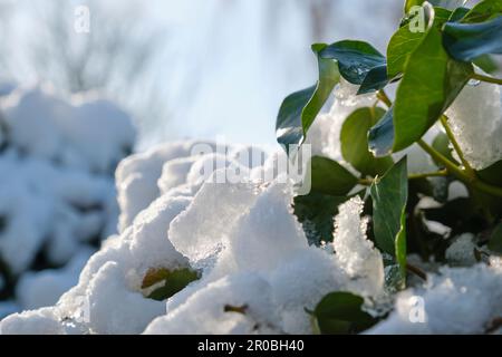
How far off is the ivy leaf at column 392, row 212 from whoever took this picture? Tell me briefly.

51.4 cm.

What is the distance between the camera and the glossy leaf at column 426, row 89? Tell me briefly.

About 47.4 cm.

